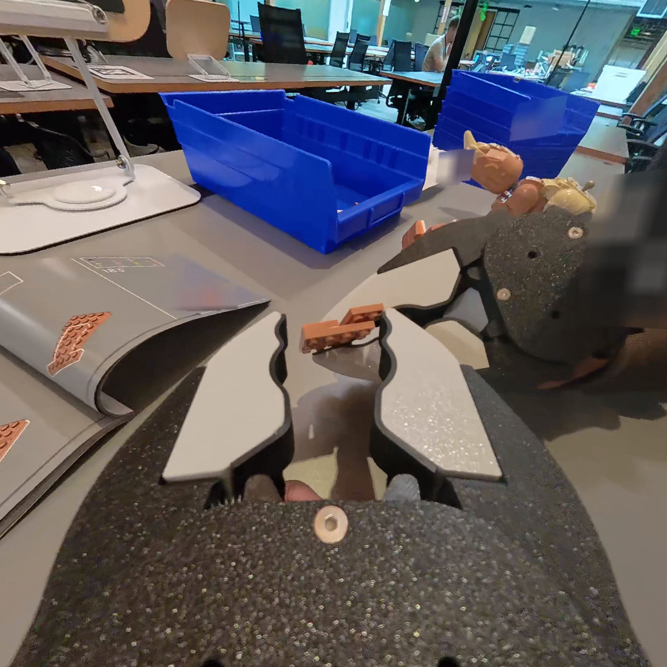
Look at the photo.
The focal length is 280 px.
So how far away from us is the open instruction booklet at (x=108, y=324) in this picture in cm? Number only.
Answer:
16.5
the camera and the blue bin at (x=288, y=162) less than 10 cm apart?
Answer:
no
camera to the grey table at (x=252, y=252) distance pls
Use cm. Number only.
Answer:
31.7
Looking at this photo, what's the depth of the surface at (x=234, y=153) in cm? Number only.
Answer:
32.2
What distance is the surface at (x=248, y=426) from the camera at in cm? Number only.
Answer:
7.2
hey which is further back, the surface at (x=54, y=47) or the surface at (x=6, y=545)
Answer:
surface at (x=54, y=47)
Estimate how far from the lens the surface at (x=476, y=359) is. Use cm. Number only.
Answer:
13.5
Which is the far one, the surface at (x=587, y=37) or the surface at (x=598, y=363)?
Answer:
surface at (x=587, y=37)
